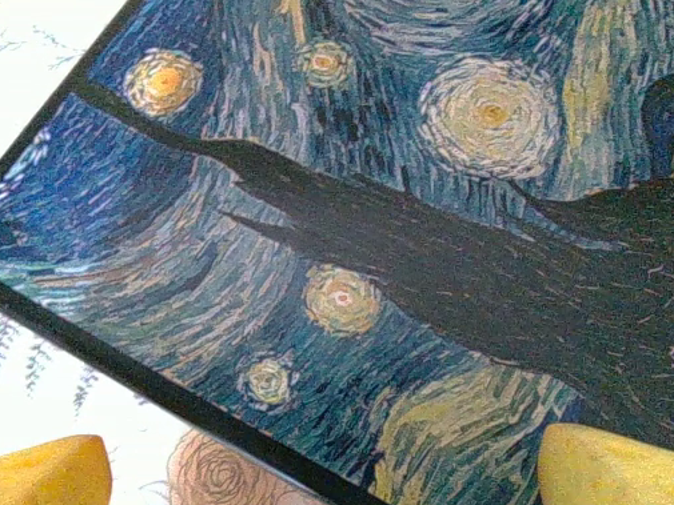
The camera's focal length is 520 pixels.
Q1. what is distance of point (328, 31) to the camera
Give it in cm. Number only.
A1. 12.5

Q2. Quick sanity check: point (223, 251) more than 21 centimeters out from the camera?
A2. nope

Q3. Guess how far point (650, 41) is from the lens. Give it in cm. Number only.
A3. 13.1

Q4. Based on this photo, what's the distance between point (650, 41) and point (108, 97)? Give it in cm. Number only.
A4. 13.0

Q5. How far off is point (345, 16) from whoever took this picture? Give it in cm. Number only.
A5. 12.6

Q6. depth of point (108, 97)
Give it in cm. Number only.
A6. 11.7

